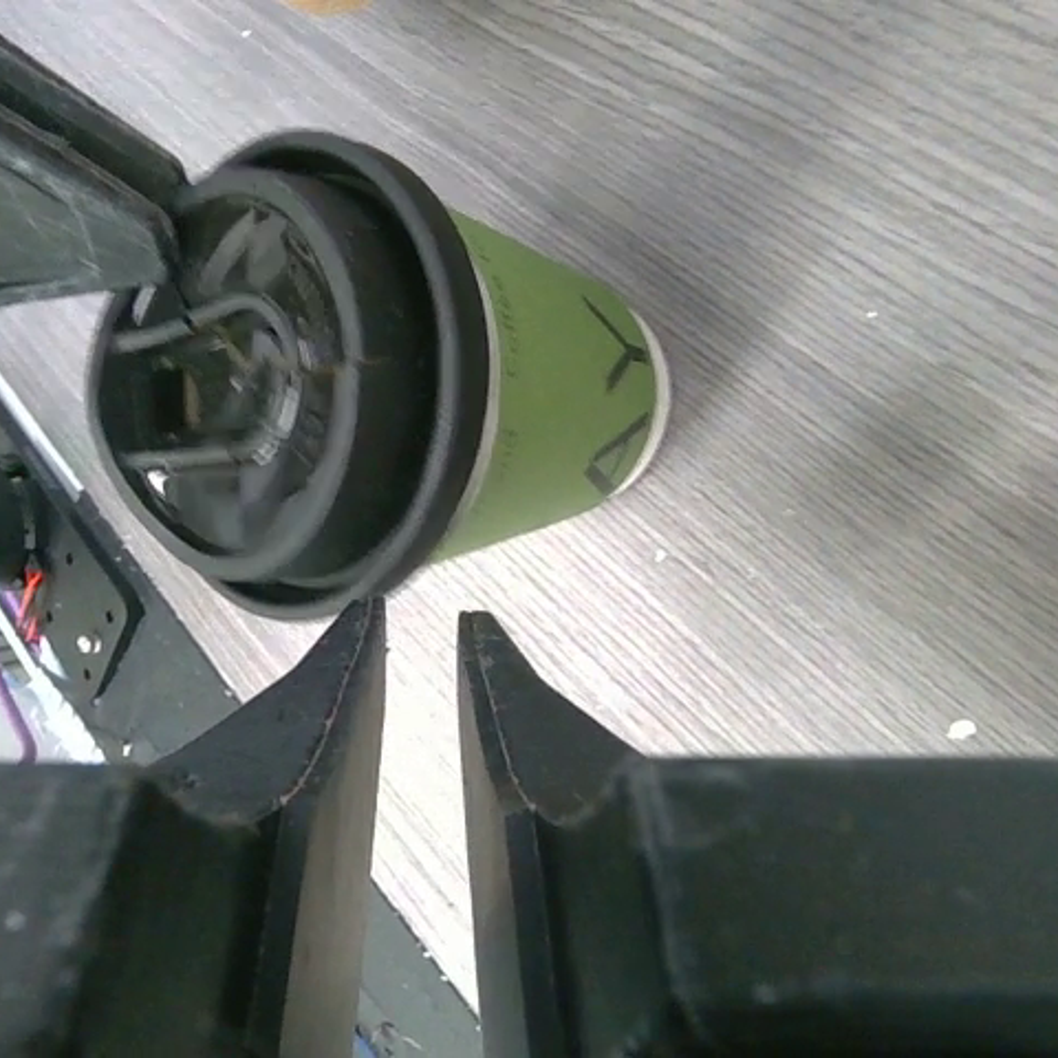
Teleop here, how wide is the green cup at (369, 391) so I can set the jaws?
(A) 3.7 inches
(B) 5.6 inches
(C) 1.6 inches
(D) 2.4 inches
Answer: (A) 3.7 inches
distance from camera to the green cup at (369, 391)?
(A) 5.1 inches
(B) 10.1 inches
Answer: (A) 5.1 inches
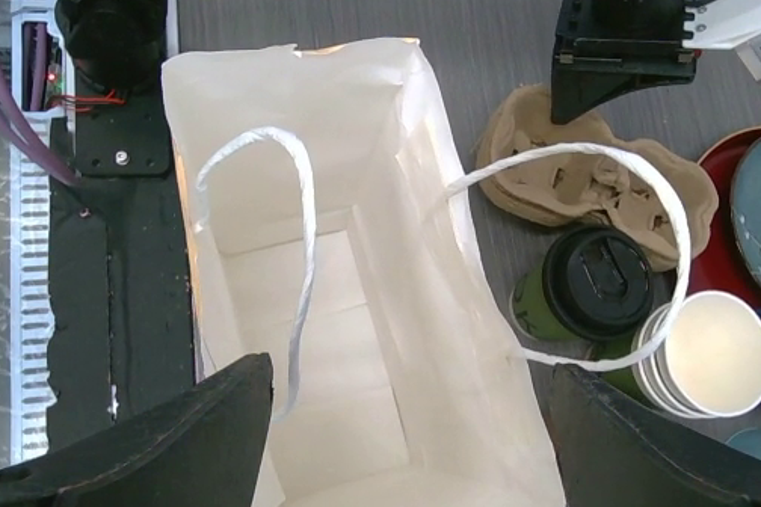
Teleop here, how wide is the black lid at (600, 294) so I can set the jaws?
(A) 3.1 inches
(B) 5.6 inches
Answer: (A) 3.1 inches
distance from camera to the black lid at (600, 294)?
(A) 16.8 inches
(B) 27.5 inches
Answer: (A) 16.8 inches
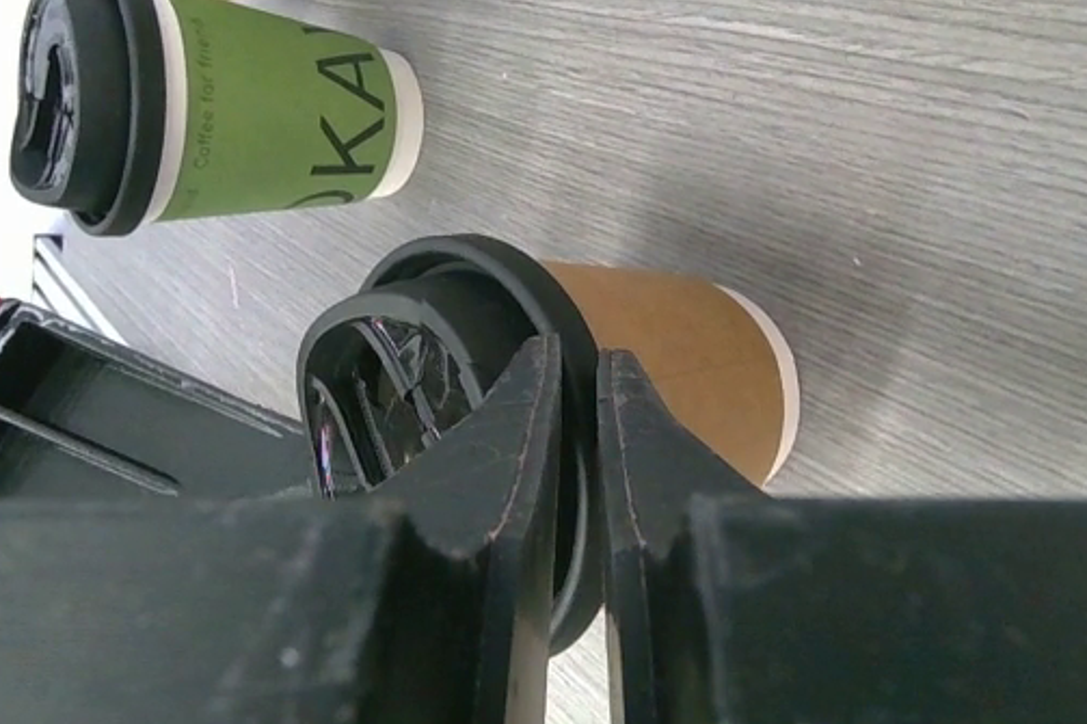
distance from camera to the green cup at (173, 104)?
(A) 9.9 inches
(B) 19.0 inches
Answer: (A) 9.9 inches
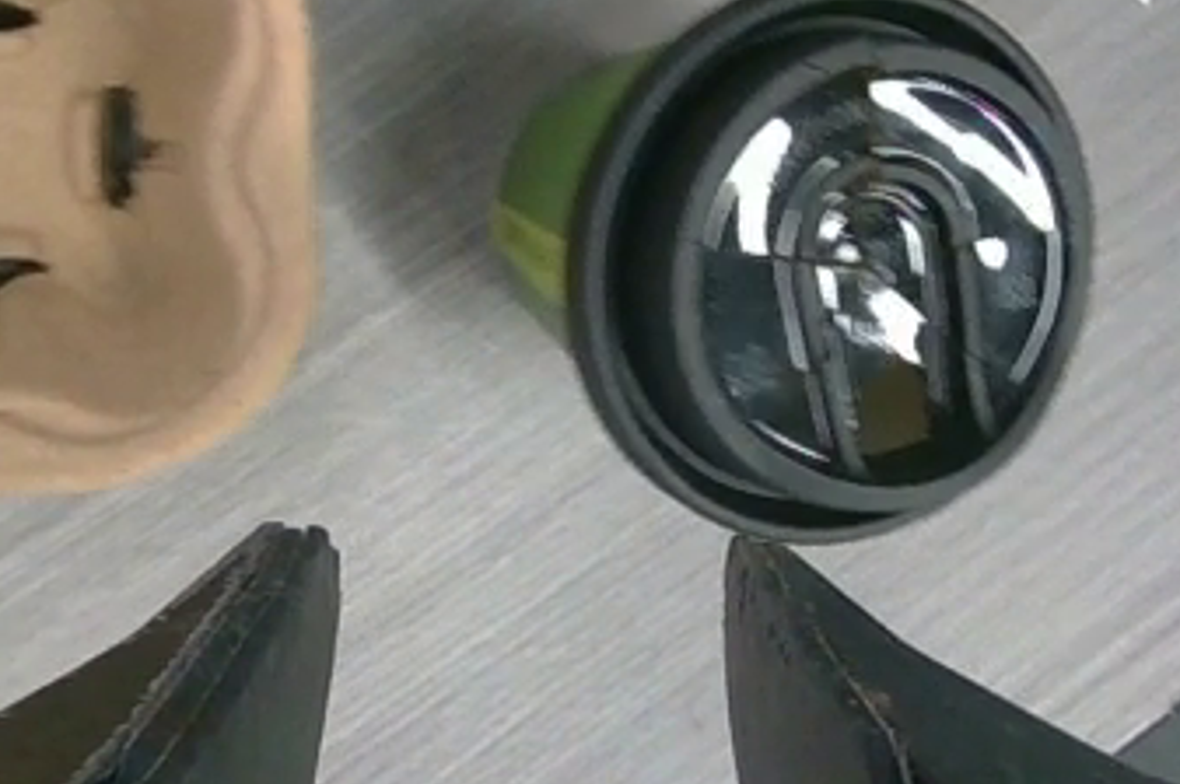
distance from camera to the green cup at (796, 229)?
(A) 5.2 inches
(B) 7.8 inches
Answer: (B) 7.8 inches
